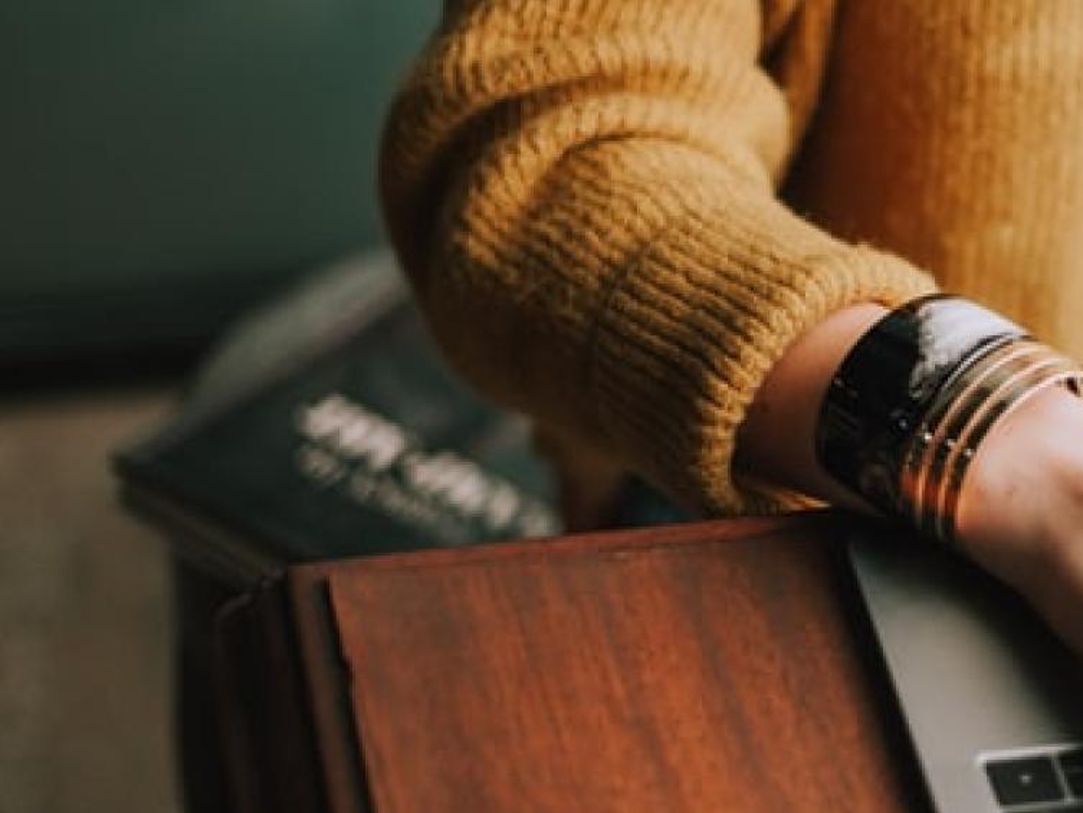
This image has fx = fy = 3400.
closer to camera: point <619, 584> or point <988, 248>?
Point <619, 584>.

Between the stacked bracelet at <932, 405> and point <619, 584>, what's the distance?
Approx. 9.5cm.

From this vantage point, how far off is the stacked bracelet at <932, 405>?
Approx. 88.2cm.

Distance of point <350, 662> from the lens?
Approx. 81.9cm.

